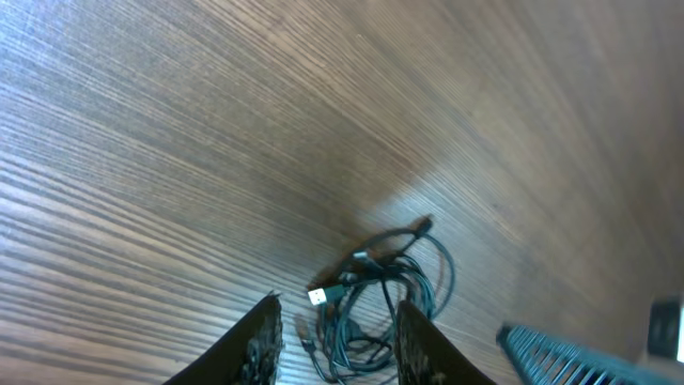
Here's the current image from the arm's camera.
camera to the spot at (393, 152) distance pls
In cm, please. It's about 27.9 centimeters away.
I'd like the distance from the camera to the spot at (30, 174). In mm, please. Estimated at 180 millimeters.
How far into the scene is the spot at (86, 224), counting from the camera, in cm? Roughly 19.8 centimeters from the viewpoint.
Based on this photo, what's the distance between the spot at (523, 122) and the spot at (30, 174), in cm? 38.0 centimeters
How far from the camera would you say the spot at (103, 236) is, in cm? It's 20.4 centimeters away.
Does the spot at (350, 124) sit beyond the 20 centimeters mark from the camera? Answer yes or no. Yes
